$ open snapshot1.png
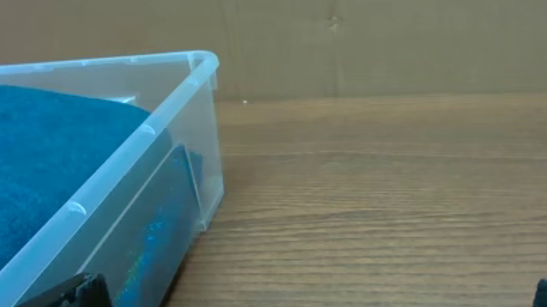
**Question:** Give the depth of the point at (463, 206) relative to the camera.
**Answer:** 385 mm

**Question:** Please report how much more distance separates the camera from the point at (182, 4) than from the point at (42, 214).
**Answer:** 381 mm

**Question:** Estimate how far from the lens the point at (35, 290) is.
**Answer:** 197 mm

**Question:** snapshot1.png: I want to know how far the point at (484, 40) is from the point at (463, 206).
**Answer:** 279 mm

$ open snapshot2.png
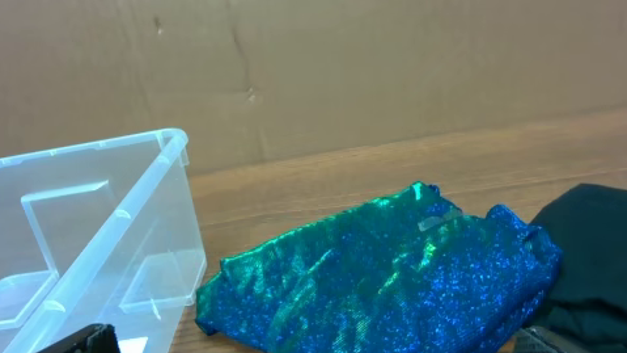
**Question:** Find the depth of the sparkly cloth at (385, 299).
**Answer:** 269 mm

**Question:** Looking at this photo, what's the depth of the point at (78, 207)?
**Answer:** 421 mm

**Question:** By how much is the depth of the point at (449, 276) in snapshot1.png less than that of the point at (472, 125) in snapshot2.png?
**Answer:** 302 mm

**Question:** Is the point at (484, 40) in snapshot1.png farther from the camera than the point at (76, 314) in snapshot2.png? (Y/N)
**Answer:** Y

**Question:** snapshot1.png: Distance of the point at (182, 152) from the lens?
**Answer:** 341 mm

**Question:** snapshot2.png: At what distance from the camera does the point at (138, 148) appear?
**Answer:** 398 mm

